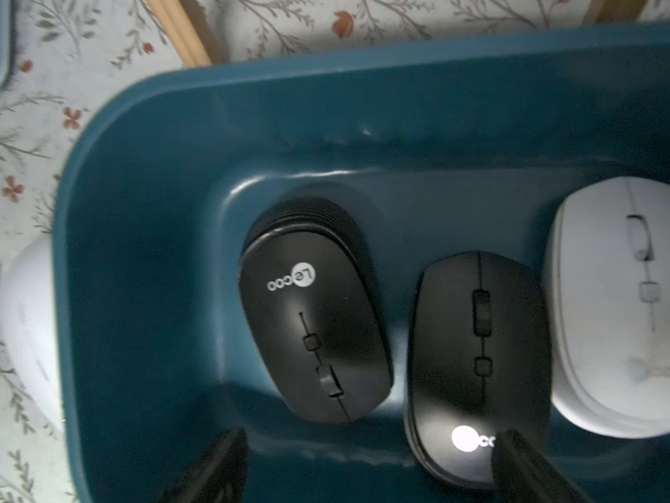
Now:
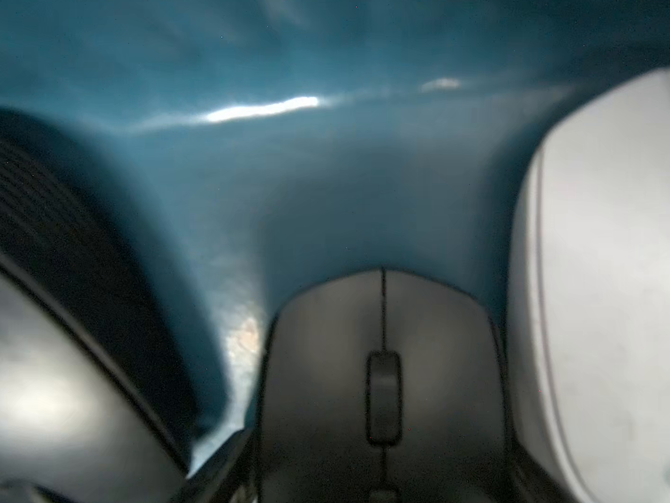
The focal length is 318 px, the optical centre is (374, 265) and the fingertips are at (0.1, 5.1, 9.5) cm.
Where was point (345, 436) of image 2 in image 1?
[463, 330]
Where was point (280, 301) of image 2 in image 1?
[426, 264]
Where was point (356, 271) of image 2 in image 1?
[465, 252]
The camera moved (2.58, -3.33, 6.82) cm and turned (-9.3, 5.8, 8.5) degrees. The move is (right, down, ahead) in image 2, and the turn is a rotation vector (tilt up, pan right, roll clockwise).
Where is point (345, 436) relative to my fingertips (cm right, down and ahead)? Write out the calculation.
Match in image 1: (463, 330)
Lens distortion: small
With the camera's turn undone = (463, 330) rotated by (9.3, -5.8, -8.5) degrees = (433, 266)
Disparity in y = 266 − 436 = -170 px
Pixels from centre = 266 − 265 = 1 px
Depth = (focal length × move down − pixels from centre × move ahead) ÷ disparity = (318 × (-3.33) − 1 × 6.82) ÷ (-170) = (-1058.94 − 6.82) ÷ (-170) = -1065.76 ÷ (-170) = 6.3 cm
Right of the camera ≈ -0.6 cm
Down from the camera ≈ 3.1 cm
Offset = (right, down, depth) − fingertips = (-0.6, 3.1, 6.3) − (0.1, 5.1, 9.5) = (-0.7, -2.0, -3.2) cm
Would the fingertips close on that exact spot? no
